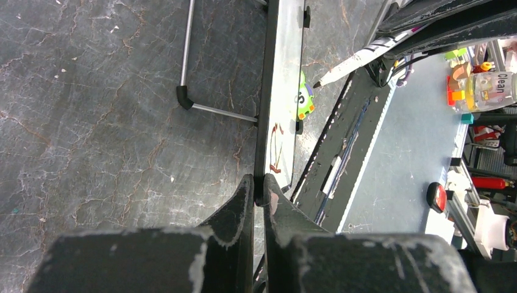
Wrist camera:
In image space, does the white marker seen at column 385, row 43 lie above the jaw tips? Yes
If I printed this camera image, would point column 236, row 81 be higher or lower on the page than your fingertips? Higher
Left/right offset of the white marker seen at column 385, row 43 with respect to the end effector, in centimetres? 8.0 cm right
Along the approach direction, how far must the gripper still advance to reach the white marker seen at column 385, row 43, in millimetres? Approx. 76 mm
